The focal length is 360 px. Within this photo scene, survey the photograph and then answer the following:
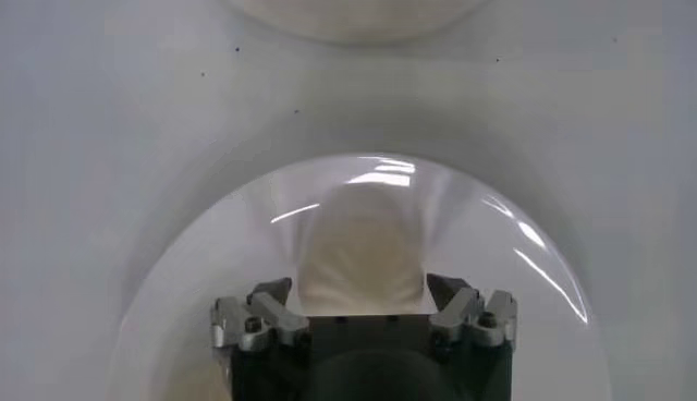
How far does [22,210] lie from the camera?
24.0 cm

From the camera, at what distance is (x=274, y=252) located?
0.240 meters

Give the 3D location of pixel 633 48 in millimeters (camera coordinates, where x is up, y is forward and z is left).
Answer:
(124, 278, -222)

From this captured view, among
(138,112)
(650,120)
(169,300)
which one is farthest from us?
(650,120)

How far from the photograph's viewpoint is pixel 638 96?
27.7 cm

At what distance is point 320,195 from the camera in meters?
0.236

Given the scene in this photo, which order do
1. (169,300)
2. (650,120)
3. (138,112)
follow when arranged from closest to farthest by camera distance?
(169,300) < (138,112) < (650,120)

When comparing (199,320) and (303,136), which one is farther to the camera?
(303,136)

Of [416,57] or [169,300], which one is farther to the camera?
[416,57]

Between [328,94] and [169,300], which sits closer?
[169,300]

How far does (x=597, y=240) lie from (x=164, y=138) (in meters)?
0.325

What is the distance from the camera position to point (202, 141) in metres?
0.251

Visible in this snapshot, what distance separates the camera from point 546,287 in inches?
9.63

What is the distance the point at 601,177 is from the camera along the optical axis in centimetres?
27.1

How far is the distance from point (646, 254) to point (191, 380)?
1.118ft

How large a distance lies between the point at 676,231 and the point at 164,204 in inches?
15.01

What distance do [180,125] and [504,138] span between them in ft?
0.773

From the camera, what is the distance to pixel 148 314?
0.220 metres

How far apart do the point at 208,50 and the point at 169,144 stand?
0.238 feet

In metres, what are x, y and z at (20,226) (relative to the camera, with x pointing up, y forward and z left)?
(-0.013, 0.239, 0.223)

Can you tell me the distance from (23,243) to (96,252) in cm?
4.7

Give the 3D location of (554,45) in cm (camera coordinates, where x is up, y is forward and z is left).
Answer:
(12.4, 27.4, -15.7)

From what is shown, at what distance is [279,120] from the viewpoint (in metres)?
0.256
